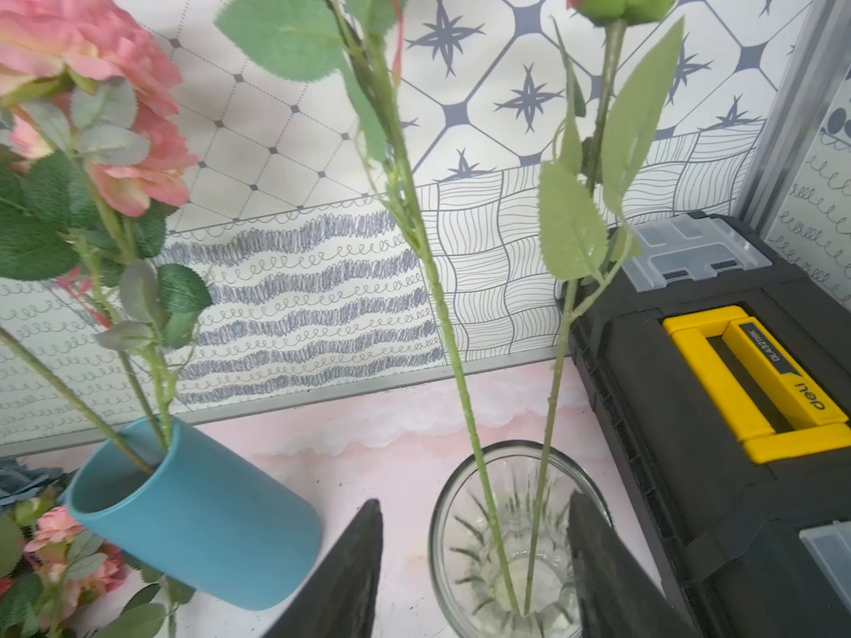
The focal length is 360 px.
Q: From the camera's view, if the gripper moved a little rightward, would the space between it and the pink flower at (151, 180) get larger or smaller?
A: larger
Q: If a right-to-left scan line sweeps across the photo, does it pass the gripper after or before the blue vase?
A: before
